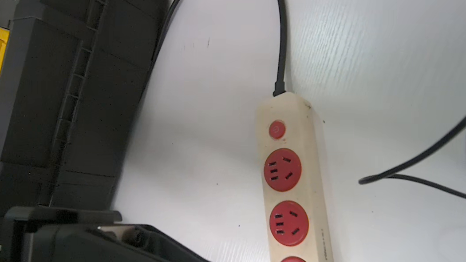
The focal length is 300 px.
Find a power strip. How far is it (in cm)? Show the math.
Pixel: (296, 213)
Edges: (271, 260), (331, 251)
Apparent span = sqrt((331 - 271)^2 + (260 - 251)^2) = 61 px
Actual span ≈ 5.2 cm
Distance from the camera = focal length * actual span / apparent span = 300 * 5.2 / 61 = 25.6 cm
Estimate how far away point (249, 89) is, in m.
0.347
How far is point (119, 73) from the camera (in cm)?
43.6
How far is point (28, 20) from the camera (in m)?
0.348
